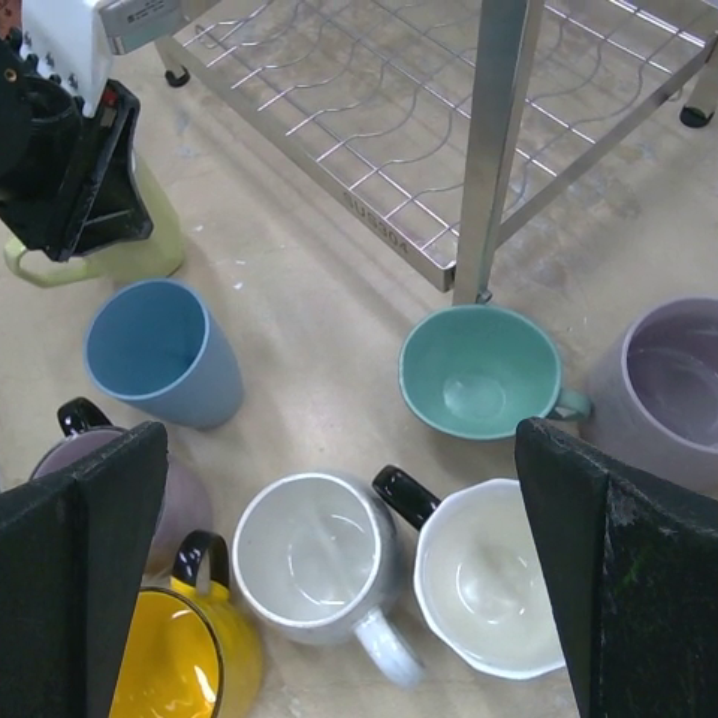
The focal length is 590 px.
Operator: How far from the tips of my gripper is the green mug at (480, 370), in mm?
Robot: 269 mm
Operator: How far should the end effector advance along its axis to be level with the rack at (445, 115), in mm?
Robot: 401 mm
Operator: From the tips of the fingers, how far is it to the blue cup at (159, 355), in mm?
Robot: 292 mm
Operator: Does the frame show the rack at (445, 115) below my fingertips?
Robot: no
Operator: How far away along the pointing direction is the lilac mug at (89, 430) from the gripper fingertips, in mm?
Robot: 107 mm
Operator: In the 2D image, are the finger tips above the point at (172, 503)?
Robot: yes
